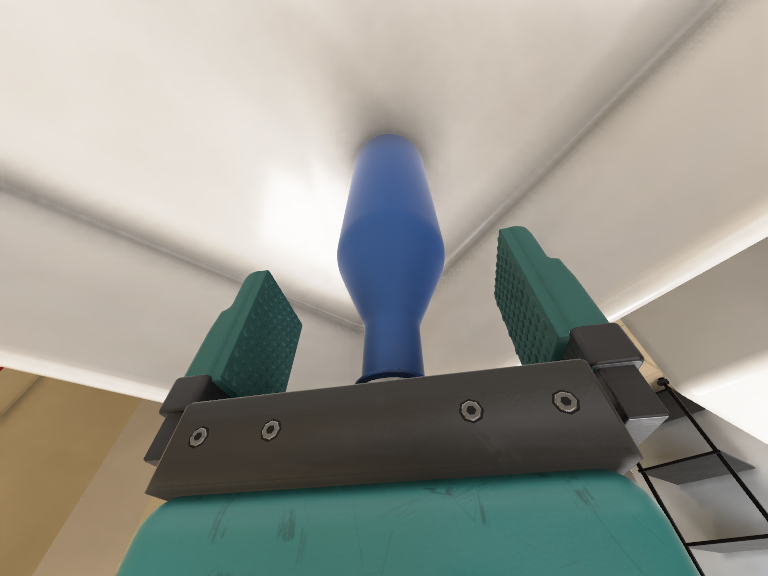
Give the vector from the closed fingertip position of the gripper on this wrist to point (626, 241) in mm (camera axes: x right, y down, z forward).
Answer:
(159, -29, 62)

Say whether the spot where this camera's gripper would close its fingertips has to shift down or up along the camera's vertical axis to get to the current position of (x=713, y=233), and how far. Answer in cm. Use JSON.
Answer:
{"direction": "up", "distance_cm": 2.7}

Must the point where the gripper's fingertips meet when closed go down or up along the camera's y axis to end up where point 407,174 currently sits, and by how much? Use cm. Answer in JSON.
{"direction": "up", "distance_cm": 7.5}

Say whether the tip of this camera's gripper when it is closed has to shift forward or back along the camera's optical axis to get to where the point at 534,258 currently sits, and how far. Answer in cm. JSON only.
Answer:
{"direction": "back", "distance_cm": 3.6}

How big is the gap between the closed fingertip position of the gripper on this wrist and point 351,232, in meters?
0.044

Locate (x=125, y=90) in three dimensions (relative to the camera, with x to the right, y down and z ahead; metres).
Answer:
(-0.213, -0.163, 0.241)

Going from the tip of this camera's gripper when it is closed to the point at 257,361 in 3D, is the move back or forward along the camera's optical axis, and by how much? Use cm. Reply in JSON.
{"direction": "back", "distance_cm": 2.5}

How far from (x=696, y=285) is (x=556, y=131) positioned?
2.363 feet

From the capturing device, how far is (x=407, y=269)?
0.142 m

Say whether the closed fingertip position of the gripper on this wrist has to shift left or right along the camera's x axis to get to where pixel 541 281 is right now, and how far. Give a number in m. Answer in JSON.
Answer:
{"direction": "right", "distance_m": 0.046}

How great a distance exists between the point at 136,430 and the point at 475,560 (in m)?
1.620

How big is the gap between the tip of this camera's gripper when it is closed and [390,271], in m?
0.010

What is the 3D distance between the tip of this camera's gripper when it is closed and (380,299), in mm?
8

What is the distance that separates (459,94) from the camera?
0.802ft

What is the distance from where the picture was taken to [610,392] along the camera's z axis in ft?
0.207

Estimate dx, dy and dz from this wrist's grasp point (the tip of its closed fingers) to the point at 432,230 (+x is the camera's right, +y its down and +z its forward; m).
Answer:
(0.025, -0.030, 0.030)

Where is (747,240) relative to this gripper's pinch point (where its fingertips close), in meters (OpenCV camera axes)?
(0.187, -0.023, 0.020)

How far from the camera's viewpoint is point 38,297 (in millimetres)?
253

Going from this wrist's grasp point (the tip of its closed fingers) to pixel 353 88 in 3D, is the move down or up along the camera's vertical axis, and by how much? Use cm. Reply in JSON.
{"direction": "up", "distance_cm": 16.2}

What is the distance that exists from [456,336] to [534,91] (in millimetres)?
226
